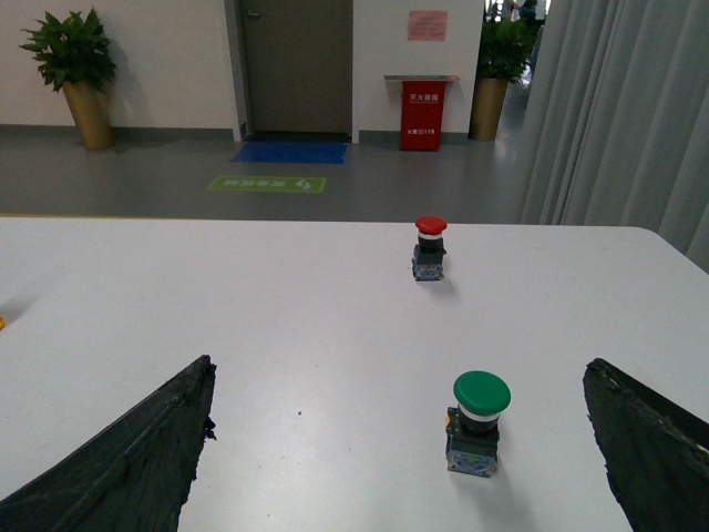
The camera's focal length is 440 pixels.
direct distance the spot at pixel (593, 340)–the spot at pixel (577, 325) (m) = 0.026
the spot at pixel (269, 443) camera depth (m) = 0.348
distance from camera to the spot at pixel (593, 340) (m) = 0.459
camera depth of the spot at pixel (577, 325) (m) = 0.480
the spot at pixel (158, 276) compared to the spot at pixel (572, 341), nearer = spot at pixel (572, 341)
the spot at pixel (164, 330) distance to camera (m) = 0.473
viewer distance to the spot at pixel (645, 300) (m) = 0.521
